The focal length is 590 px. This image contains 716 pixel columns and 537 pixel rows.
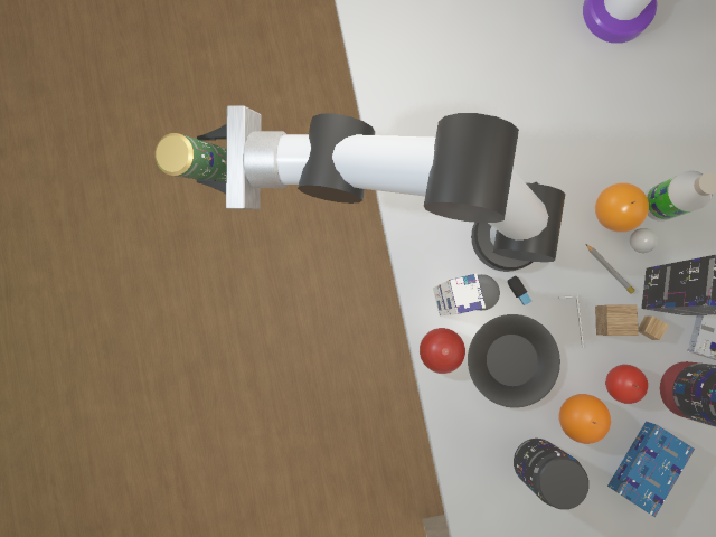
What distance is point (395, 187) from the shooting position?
67.3cm

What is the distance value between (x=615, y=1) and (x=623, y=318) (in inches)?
19.48

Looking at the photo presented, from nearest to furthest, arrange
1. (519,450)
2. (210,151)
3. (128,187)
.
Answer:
(210,151) → (519,450) → (128,187)

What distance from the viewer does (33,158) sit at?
192.9 cm

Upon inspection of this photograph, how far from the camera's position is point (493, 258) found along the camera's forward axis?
924 mm

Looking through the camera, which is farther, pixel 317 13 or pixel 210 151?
pixel 317 13

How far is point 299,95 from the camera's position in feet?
6.370

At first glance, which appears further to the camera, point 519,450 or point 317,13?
point 317,13

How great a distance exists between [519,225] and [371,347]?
1.188 meters

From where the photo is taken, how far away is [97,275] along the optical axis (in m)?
1.892

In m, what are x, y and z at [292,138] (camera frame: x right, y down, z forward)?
(-0.084, -0.167, 0.759)

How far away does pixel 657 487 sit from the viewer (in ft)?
2.910

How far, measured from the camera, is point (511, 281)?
37.03 inches

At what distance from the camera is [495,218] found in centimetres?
61.8

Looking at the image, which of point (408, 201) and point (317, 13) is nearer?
point (408, 201)

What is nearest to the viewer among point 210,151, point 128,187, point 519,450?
point 210,151

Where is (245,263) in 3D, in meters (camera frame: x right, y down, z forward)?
(-0.359, -0.016, 1.892)

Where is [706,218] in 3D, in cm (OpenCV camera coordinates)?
(56.6, -8.1, 96.3)

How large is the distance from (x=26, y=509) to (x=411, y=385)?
1247 millimetres

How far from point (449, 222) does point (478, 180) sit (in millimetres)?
387

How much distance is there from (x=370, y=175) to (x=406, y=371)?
4.116 feet

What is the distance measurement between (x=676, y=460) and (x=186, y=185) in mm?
1559

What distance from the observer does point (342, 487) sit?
5.990 feet
